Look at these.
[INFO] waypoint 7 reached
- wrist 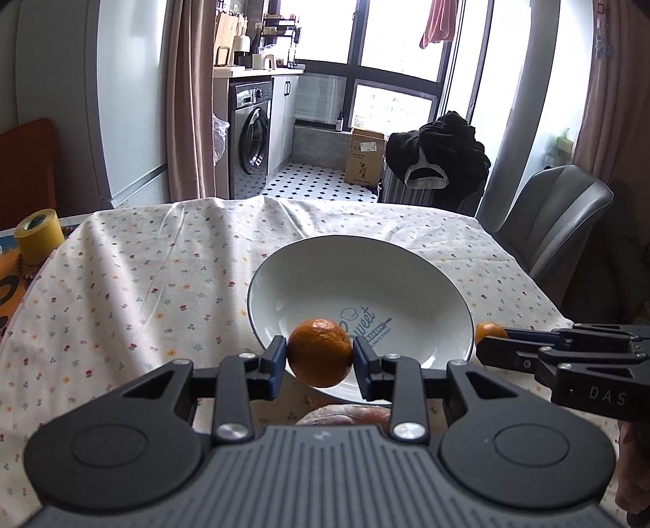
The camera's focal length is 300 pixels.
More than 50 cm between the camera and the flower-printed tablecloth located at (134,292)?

No.

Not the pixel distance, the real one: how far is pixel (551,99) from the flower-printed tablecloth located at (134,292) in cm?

Roughly 149.3 cm.

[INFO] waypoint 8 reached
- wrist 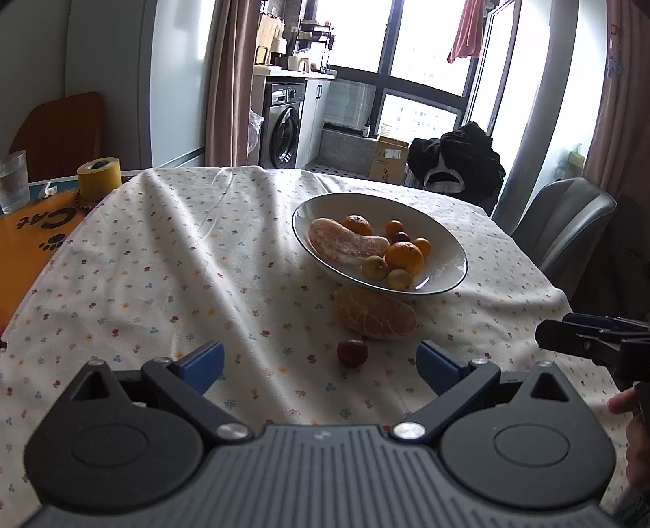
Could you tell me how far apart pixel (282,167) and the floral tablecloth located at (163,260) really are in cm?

Roughly 184.3 cm.

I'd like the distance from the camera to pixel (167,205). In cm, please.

Roughly 37.0 cm.

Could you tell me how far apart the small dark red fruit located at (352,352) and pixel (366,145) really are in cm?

Roughly 275.1 cm.

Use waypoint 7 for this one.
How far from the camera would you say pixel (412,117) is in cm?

Roughly 247.1 cm.

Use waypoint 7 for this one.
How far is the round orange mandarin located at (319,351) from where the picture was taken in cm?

Roughly 13.8 cm.

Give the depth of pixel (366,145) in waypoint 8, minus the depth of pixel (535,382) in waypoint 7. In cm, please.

239.9 cm.

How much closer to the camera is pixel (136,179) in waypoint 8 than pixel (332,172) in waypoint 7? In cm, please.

224.9 cm.

